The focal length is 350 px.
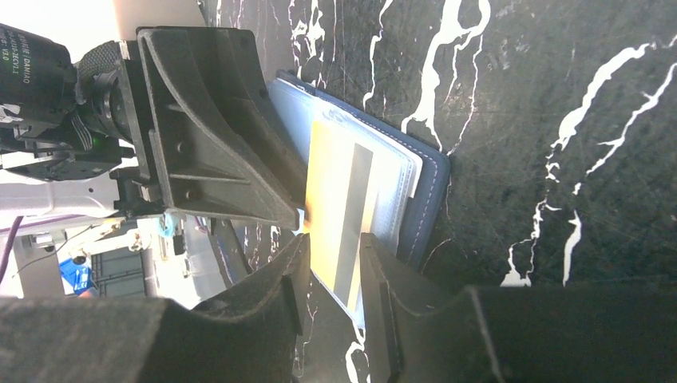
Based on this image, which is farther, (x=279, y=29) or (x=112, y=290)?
(x=112, y=290)

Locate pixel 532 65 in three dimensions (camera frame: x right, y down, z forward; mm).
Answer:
(52, -35, 93)

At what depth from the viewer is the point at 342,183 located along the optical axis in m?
0.16

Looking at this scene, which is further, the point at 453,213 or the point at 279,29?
the point at 279,29

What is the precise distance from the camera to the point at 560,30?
8.6 centimetres

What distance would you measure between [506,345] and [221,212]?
187mm

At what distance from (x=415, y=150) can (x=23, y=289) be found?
1.26 meters

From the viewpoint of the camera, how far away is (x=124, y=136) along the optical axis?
232 mm

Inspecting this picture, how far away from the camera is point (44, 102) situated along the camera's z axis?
20.6cm

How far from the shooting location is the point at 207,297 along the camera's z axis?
2.663 ft

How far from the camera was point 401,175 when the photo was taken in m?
0.13

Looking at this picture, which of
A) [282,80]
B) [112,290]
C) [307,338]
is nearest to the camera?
[282,80]

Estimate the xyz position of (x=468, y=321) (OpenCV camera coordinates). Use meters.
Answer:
(0.013, 0.013, 0.035)

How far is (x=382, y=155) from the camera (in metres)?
0.14

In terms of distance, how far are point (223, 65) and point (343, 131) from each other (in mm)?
99

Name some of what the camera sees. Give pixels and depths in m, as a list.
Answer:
- holder (432, 183): 0.124 m
- card (331, 176): 0.171 m

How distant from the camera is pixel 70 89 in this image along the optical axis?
0.701 ft
